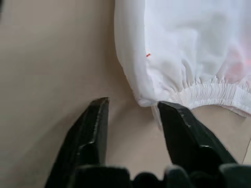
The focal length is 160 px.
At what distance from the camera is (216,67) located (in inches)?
5.55

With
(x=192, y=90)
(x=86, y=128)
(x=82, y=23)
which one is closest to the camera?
(x=86, y=128)

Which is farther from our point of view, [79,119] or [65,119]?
[65,119]

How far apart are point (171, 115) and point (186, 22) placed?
0.08 metres

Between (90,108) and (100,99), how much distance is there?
24mm

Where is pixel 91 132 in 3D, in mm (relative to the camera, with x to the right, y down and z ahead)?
(-13, 16, 65)

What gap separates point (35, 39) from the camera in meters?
0.09

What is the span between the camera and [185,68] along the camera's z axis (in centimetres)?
12.3

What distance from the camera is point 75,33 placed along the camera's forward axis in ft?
0.31

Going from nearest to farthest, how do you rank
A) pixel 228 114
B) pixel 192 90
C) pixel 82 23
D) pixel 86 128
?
pixel 86 128 → pixel 82 23 → pixel 192 90 → pixel 228 114

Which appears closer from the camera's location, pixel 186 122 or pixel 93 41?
pixel 186 122

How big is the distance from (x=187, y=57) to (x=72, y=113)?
97 millimetres

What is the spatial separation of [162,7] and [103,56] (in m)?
0.05

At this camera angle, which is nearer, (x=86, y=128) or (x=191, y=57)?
(x=86, y=128)

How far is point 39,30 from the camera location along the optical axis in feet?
0.28

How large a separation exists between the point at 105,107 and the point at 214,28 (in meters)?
0.12

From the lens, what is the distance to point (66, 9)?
0.296 ft

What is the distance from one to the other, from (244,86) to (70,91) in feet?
0.59

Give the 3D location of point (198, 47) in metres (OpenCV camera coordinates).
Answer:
(0.063, -0.039, 0.129)

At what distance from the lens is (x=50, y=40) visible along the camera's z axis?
0.294 ft

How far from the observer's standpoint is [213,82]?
14.6 cm

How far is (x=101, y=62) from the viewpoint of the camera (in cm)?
10.5

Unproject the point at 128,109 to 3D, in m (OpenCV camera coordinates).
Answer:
(0.004, 0.012, 0.120)
